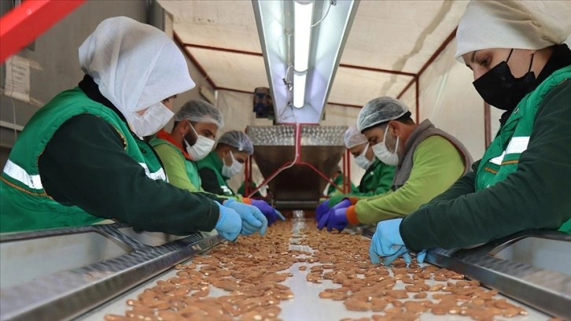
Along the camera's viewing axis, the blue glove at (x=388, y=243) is 1441 mm out.
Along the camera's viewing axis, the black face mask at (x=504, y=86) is 1504 mm out.
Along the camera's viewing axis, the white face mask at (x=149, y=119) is 1725 mm out.
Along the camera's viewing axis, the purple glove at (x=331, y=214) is 2511 mm out.
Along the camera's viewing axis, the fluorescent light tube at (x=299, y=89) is 2550 mm out.
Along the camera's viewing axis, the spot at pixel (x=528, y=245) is 1251 mm out.
